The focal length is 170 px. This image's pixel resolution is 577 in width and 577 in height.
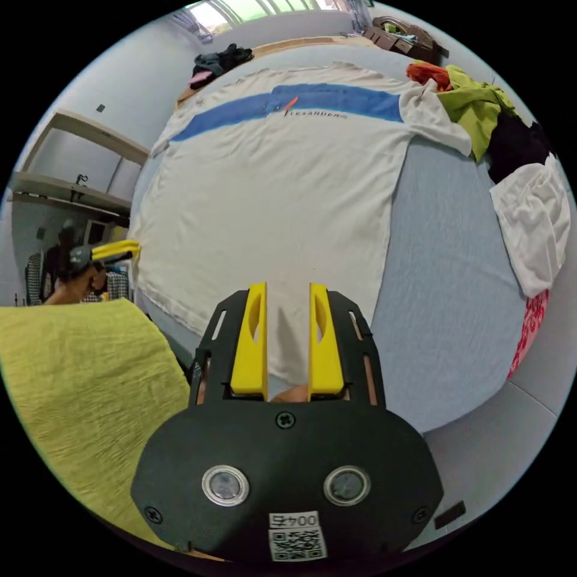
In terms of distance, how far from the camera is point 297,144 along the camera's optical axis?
226 millimetres

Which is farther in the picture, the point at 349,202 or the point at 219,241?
the point at 219,241

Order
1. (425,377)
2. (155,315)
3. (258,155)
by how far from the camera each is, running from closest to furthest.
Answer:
(425,377), (258,155), (155,315)

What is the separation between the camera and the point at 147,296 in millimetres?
323

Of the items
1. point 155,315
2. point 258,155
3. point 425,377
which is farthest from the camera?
point 155,315

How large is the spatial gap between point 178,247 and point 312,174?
28.5cm

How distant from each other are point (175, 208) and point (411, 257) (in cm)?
46.2

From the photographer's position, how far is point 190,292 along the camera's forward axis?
0.907ft

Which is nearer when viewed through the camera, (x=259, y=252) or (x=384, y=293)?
(x=384, y=293)

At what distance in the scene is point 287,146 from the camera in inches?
9.10

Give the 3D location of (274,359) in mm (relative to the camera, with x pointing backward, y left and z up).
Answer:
(-236, 23, -98)

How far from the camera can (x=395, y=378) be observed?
0.637ft

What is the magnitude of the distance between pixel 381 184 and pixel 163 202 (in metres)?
0.472

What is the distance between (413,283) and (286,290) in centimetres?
17.6

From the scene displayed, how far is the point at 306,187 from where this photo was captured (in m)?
0.222

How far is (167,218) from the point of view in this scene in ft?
1.002

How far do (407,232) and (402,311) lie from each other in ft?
0.354

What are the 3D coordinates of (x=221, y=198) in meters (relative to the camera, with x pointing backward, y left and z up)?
(-0.263, 0.125, 0.172)

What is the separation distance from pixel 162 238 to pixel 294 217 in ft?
1.016

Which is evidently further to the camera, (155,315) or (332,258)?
(155,315)

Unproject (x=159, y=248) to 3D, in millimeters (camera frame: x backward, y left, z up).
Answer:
(-309, 301, 103)

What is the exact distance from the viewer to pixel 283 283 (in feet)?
0.758

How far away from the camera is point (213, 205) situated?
26.8 centimetres
